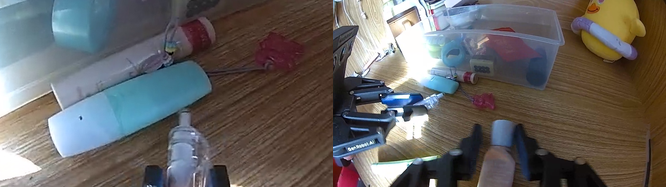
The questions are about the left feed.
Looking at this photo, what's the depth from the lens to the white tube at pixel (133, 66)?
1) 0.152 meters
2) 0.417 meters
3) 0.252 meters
1
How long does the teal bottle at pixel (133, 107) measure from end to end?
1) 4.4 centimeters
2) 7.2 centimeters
2
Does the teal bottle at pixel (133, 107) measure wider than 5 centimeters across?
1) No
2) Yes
1
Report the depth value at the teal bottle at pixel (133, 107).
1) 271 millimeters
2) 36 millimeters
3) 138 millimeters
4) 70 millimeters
3
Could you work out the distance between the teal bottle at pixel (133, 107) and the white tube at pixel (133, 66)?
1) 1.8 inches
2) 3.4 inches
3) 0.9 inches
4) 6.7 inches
3
